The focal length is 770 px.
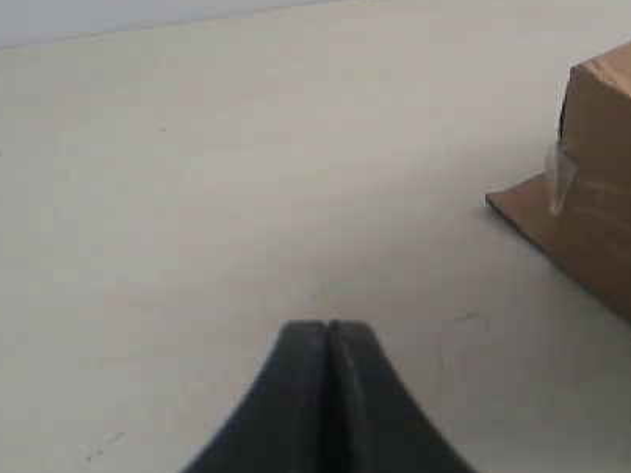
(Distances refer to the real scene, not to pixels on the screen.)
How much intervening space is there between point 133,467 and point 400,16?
1.340ft

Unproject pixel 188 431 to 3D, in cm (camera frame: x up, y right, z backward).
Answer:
(-7.8, -5.1, -32.0)

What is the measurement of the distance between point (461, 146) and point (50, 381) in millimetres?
251

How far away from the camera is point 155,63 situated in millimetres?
585

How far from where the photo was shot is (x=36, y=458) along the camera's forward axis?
322 millimetres

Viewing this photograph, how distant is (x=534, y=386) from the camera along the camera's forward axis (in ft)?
1.02

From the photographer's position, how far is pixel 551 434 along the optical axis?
295mm

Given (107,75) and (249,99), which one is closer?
(249,99)

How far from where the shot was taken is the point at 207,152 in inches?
18.82

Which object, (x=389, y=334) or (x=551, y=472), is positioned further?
(x=389, y=334)

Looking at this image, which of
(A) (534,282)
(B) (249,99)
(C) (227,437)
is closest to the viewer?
(C) (227,437)

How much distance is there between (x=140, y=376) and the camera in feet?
1.14

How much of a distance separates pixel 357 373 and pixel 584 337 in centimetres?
25.3

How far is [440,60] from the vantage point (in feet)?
1.74

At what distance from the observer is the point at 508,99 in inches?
18.81

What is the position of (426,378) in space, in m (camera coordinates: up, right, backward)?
(-0.058, 0.046, -0.323)

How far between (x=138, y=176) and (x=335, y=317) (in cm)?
17.8

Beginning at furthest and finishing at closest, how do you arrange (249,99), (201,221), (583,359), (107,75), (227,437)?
(107,75), (249,99), (201,221), (583,359), (227,437)

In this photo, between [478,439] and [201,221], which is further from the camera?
[201,221]

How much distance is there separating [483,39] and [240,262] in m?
0.27

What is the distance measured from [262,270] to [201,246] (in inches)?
1.62

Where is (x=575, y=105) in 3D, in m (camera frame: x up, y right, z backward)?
(0.052, 0.104, -0.304)

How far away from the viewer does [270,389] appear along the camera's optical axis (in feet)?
0.31
